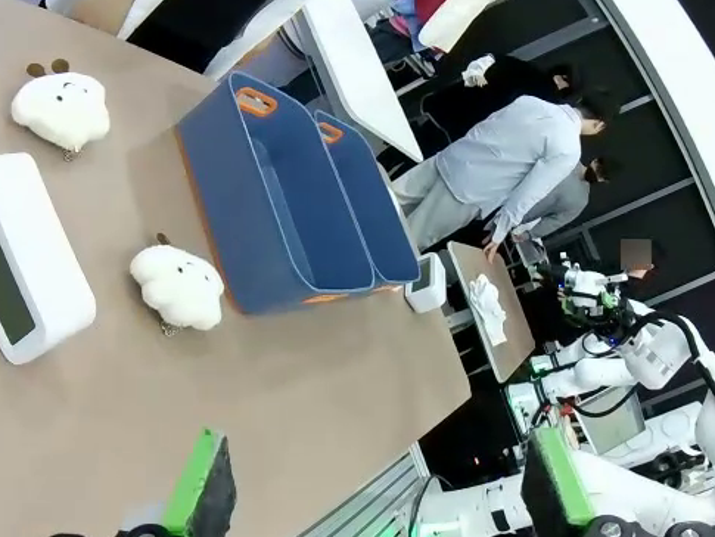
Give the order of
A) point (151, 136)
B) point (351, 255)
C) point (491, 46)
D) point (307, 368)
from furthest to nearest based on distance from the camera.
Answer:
point (491, 46) → point (351, 255) → point (307, 368) → point (151, 136)

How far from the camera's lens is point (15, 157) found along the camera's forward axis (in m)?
0.31

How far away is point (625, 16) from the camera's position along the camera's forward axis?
4188 millimetres

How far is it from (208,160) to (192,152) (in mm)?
31

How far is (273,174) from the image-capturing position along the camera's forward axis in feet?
2.54

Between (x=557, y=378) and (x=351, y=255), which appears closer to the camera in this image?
(x=351, y=255)

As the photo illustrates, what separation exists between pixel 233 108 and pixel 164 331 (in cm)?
25.5

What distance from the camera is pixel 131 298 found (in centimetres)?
44.4

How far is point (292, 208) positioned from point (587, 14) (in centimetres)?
536.6

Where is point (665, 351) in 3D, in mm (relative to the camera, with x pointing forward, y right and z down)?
(1028, 679, 172)

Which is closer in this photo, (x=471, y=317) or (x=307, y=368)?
(x=307, y=368)

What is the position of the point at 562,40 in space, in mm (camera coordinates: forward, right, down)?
(4903, 2088, -2394)

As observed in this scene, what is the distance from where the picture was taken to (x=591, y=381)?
2024 millimetres

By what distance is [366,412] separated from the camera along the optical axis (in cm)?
71.9

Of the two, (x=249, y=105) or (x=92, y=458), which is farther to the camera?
(x=249, y=105)

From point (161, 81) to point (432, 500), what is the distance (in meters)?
0.95

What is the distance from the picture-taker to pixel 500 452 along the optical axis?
2139mm

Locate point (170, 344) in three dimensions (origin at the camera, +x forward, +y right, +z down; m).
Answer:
(0.462, -0.172, 0.067)

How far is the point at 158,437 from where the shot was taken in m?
0.40

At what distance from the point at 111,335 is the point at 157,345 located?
0.165 feet

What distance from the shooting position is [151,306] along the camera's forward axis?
1.448 ft

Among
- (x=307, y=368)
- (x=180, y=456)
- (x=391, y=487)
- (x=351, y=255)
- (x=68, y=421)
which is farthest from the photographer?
(x=391, y=487)

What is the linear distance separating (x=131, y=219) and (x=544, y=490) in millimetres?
465
